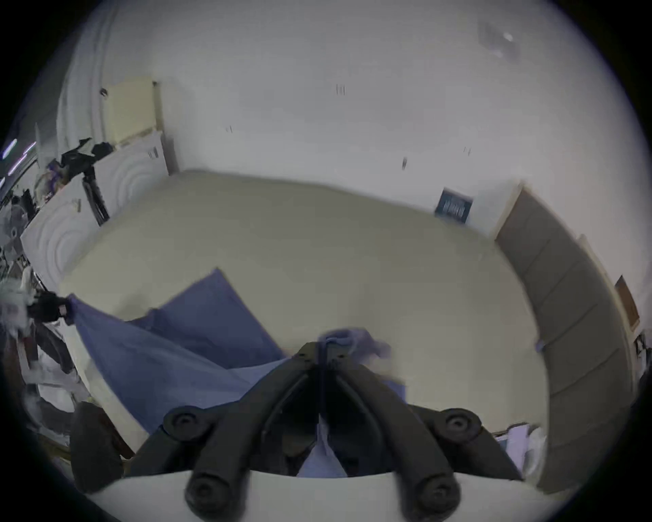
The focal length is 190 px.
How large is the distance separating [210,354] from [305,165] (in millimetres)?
918

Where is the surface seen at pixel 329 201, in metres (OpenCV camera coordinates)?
(0.016, -0.286, 0.892)

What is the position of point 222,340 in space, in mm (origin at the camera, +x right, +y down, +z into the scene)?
(-225, 171, 358)

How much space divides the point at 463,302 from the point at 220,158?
1.474 meters

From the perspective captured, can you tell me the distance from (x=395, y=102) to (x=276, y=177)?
0.728 m

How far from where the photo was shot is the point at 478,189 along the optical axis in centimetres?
69.7

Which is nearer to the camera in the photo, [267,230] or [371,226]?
[267,230]

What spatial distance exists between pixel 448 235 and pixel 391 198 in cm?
33.2

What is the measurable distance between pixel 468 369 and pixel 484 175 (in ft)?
2.743

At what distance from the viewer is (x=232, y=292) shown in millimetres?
458

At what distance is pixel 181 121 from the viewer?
0.900 metres

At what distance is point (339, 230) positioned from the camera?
71.3 cm

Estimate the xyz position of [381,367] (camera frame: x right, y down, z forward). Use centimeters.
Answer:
(11.6, 22.3, 35.6)

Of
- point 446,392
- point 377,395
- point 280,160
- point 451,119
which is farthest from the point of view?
point 280,160

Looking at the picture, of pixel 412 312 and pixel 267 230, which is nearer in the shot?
pixel 412 312

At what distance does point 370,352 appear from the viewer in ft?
1.248

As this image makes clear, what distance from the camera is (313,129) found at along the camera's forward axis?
79.0 centimetres

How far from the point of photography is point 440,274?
58.5 cm

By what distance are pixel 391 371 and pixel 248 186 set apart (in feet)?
3.446

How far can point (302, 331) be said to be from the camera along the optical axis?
407 millimetres

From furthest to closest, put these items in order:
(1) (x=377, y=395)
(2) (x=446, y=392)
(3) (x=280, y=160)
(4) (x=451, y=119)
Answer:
(3) (x=280, y=160)
(4) (x=451, y=119)
(2) (x=446, y=392)
(1) (x=377, y=395)

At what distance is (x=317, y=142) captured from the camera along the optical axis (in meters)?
0.826

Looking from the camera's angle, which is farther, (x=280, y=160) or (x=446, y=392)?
(x=280, y=160)
